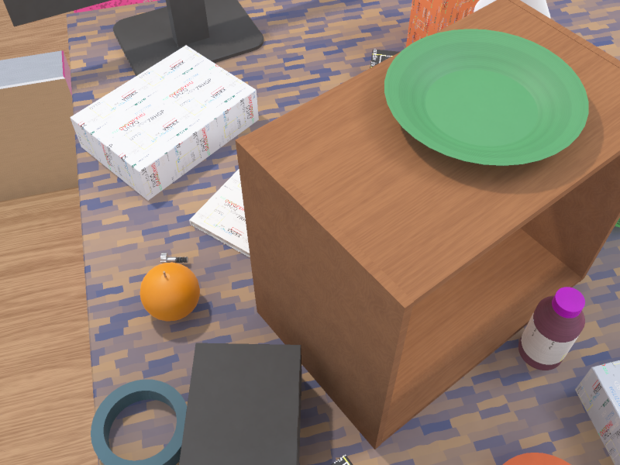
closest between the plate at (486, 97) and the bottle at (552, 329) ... the plate
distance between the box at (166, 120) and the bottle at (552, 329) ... 22.3in
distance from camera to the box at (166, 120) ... 36.9in
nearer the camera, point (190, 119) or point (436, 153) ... point (436, 153)
